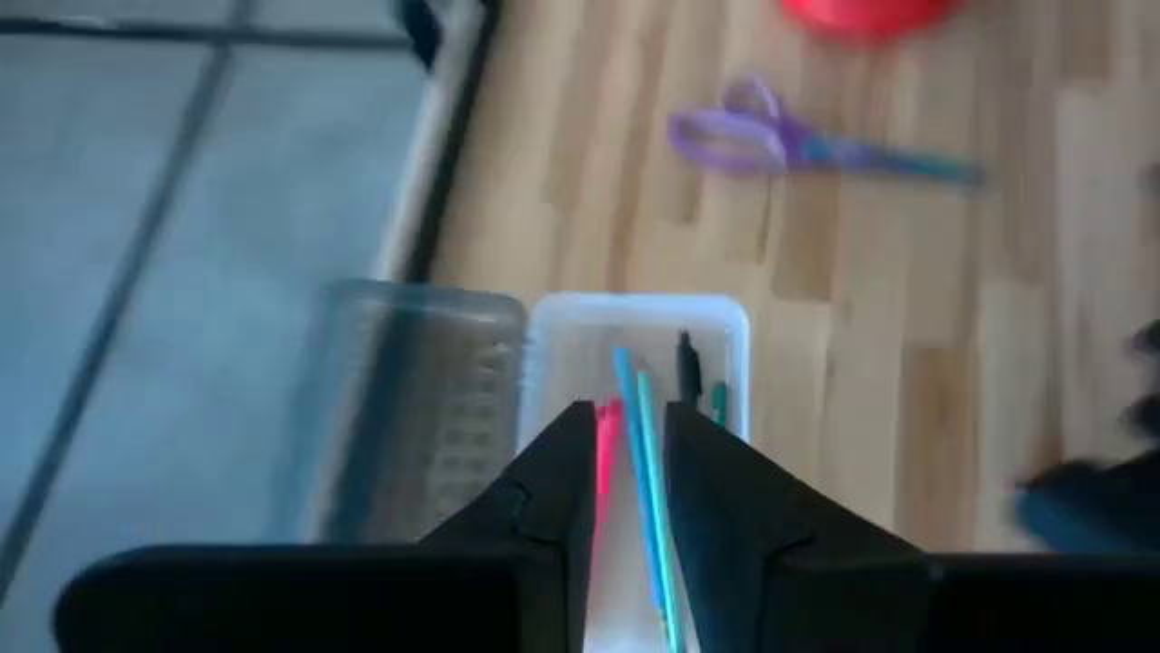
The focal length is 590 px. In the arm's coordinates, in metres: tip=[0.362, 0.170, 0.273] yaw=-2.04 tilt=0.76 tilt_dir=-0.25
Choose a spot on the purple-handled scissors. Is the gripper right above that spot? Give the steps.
Purple-handled scissors: at (747, 138)
Spot straight below the gripper: (695, 528)
Offset right in the picture ≈ 0.057 m
Offset up in the picture ≈ 0.260 m
Picture right, in the arm's axes = (cos(yaw), sin(yaw)) = (cos(-2.04), sin(-2.04)) = (-0.452, -0.892)
Picture up, in the arm's axes = (-sin(yaw), cos(yaw)) = (0.892, -0.452)
Move = offset right × picture right + offset up × picture up = 0.057 × (-0.452, -0.892) + 0.260 × (0.892, -0.452) = (0.206, -0.168) m
Target = tip + move = (0.362, 0.170) + (0.206, -0.168) = (0.568, 0.002) m
Distance to move = √(0.206² + (-0.168)²) = 0.266 m
Lined up (within 0.02 m)? 0.266 ≥ 0.02, so no
